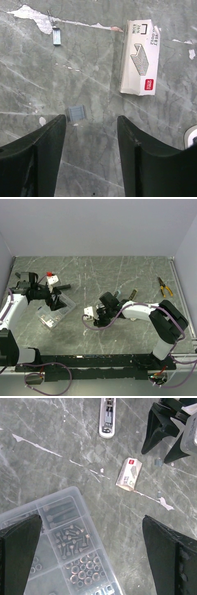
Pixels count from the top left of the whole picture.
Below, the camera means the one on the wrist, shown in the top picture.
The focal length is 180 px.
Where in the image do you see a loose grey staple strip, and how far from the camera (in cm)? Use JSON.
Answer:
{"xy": [76, 112], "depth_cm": 15.5}

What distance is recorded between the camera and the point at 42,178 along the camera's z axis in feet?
0.284

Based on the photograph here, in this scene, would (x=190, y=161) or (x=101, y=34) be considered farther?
(x=101, y=34)

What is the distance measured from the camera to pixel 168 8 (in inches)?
5.72

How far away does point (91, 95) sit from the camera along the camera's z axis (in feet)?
0.502

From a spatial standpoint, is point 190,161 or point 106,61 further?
point 106,61

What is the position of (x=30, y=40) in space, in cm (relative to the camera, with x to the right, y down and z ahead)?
(-5.3, -4.6, 14.0)

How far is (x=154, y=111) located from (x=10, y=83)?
0.411 ft

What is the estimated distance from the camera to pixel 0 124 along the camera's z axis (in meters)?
0.150

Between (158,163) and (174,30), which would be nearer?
(158,163)

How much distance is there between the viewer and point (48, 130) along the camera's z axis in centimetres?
10.6

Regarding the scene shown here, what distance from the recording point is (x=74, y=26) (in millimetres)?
141

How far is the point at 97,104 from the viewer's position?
0.155 m

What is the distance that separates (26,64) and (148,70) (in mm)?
96

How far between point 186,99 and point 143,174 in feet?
0.398

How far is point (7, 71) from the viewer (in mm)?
143

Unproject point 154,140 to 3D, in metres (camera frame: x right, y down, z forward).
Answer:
(0.029, 0.022, 0.091)

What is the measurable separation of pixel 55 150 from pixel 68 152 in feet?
0.163
